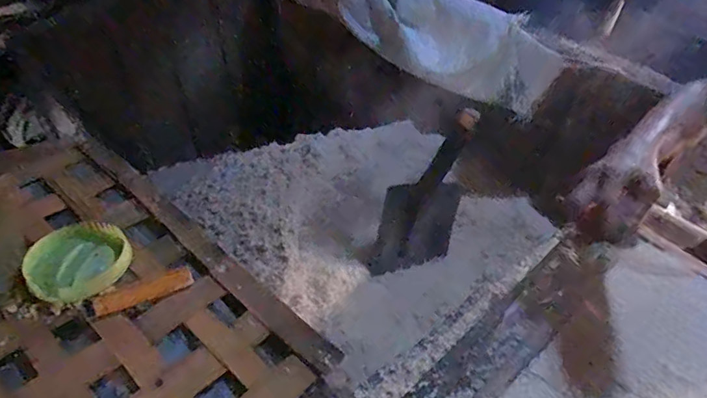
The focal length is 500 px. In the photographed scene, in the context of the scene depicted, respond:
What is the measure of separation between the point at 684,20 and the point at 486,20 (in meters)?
1.23

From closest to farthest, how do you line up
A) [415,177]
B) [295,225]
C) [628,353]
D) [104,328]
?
1. [104,328]
2. [628,353]
3. [295,225]
4. [415,177]

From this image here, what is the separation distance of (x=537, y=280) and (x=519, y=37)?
2.404 ft

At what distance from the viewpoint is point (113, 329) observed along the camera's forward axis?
52.7 cm

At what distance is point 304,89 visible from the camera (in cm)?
125.0

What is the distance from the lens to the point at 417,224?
1.21m

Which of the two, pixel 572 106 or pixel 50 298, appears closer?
pixel 50 298

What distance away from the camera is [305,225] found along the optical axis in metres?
1.10

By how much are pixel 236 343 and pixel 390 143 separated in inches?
31.13

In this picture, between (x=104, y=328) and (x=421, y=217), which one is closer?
(x=104, y=328)

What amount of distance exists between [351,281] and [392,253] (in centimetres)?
15.0

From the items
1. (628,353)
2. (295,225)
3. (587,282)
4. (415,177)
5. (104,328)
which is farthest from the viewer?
(415,177)

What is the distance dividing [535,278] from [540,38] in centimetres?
71.8

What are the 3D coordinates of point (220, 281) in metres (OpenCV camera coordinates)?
(-0.154, 0.096, 0.575)

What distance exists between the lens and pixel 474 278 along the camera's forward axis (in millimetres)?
1193

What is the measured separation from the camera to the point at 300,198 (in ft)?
3.70

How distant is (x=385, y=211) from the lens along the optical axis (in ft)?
3.92

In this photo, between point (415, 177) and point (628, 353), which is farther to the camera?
point (415, 177)

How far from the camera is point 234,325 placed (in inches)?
21.44

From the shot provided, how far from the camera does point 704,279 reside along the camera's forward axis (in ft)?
2.13

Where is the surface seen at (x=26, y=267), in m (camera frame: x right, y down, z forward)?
(-0.367, 0.077, 0.559)

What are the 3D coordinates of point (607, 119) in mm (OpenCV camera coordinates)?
(595, -185, 1163)

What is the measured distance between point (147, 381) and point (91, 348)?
74mm
